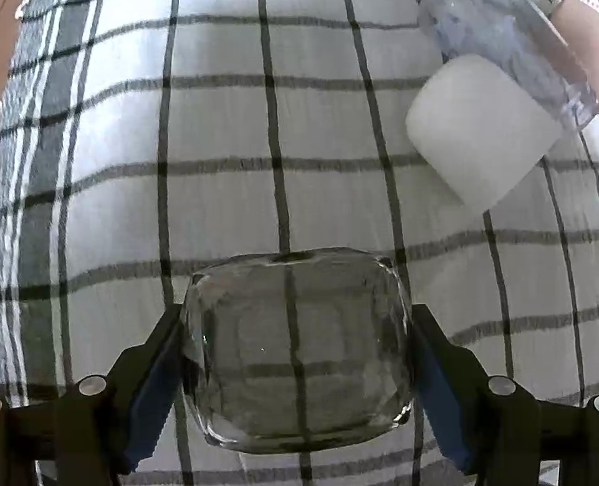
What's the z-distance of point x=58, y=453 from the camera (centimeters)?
5.2cm.

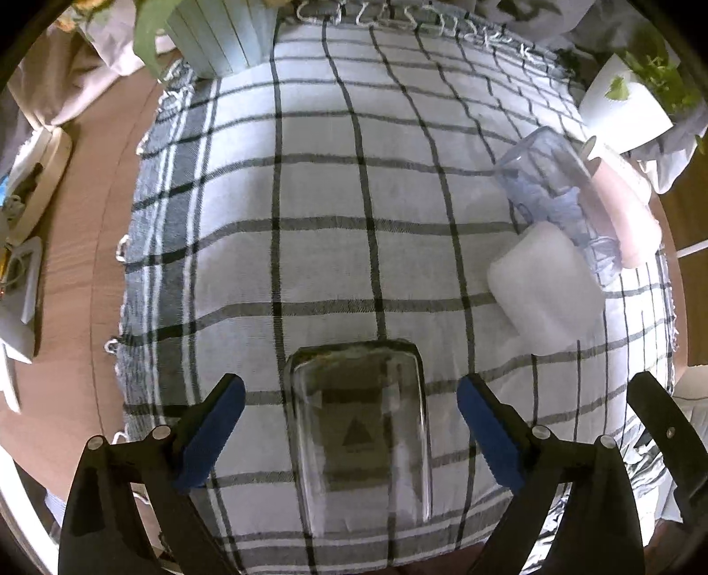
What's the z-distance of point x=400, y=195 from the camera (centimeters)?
17.7cm.

